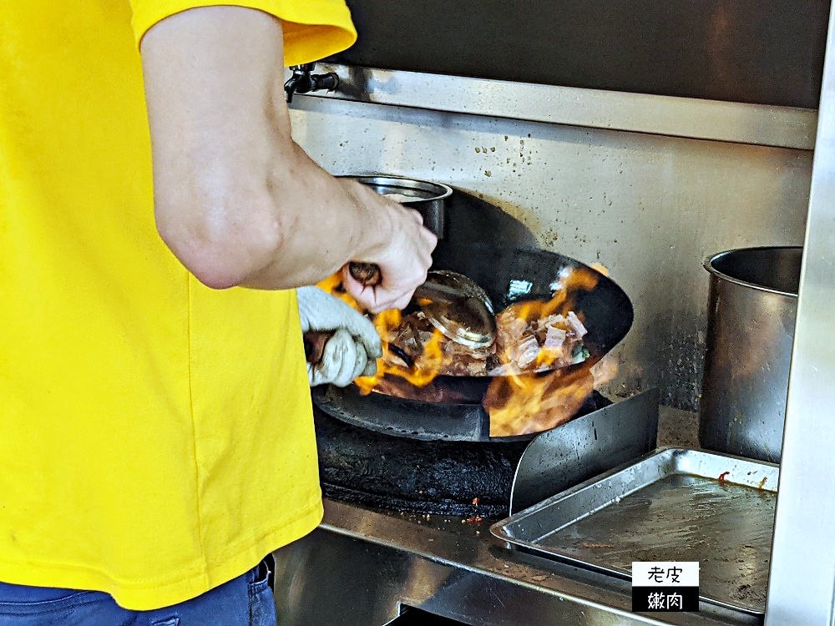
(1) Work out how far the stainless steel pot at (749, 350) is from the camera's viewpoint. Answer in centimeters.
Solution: 186 cm
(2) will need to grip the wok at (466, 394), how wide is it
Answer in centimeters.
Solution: 34 cm
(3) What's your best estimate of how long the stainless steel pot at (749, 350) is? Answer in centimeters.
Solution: 25 cm
